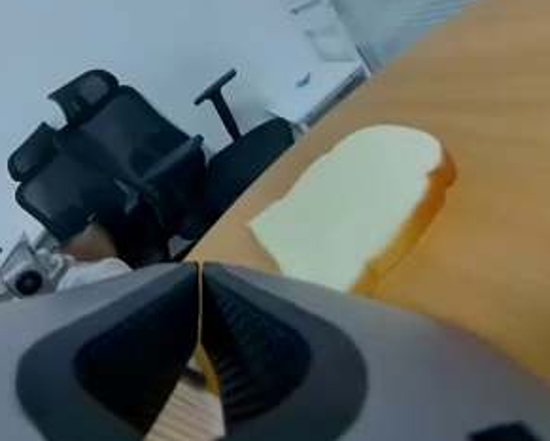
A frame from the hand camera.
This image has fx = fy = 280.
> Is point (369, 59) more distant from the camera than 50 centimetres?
yes
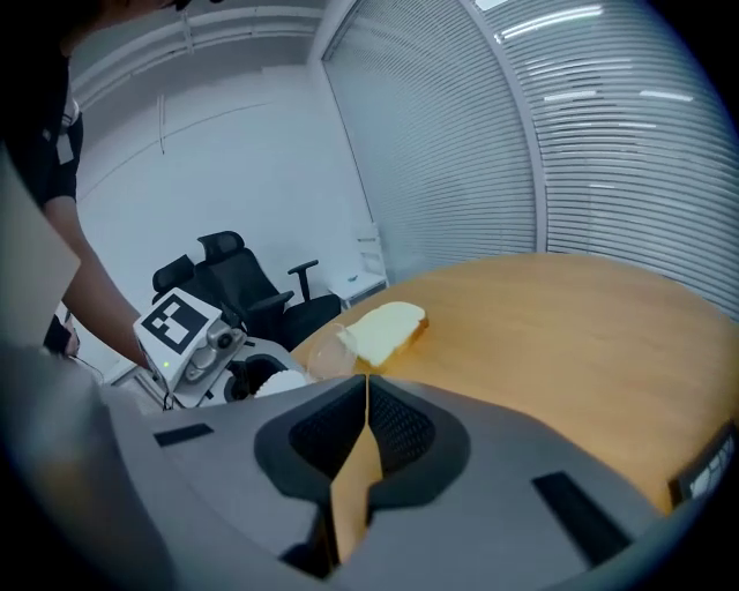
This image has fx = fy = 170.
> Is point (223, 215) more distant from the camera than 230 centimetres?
no
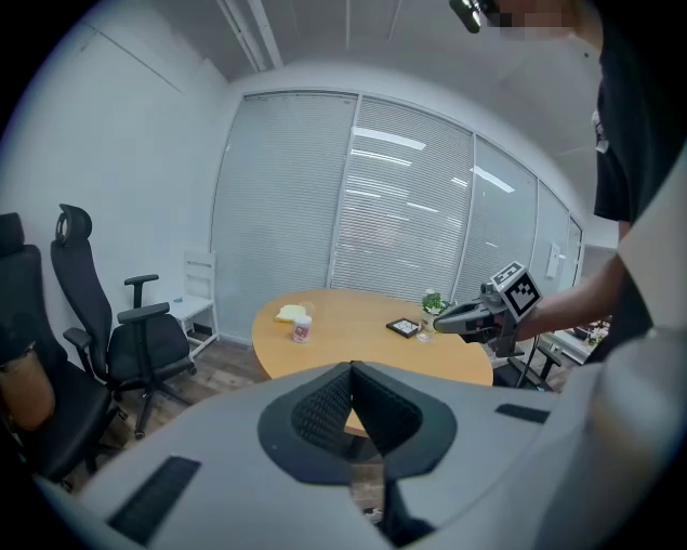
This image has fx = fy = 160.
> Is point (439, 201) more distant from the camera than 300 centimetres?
no
